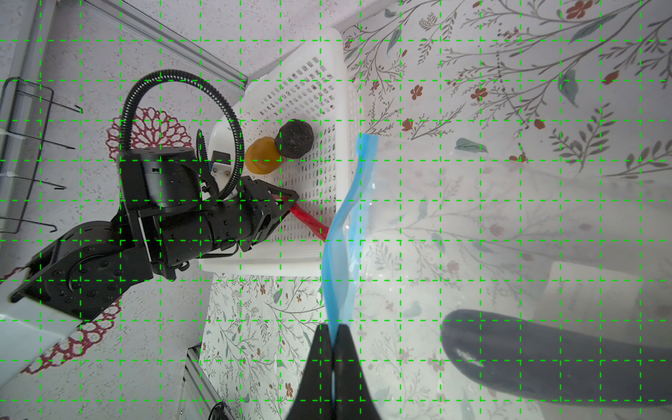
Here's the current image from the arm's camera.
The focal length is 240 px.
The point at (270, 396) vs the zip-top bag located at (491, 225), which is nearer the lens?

the zip-top bag located at (491, 225)

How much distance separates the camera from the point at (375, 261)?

The depth is 10.3 inches.

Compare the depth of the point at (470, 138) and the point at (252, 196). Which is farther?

It would be the point at (252, 196).

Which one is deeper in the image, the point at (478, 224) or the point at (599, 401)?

I'd go with the point at (478, 224).

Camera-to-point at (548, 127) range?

The camera is 8.2 inches from the point at (548, 127).

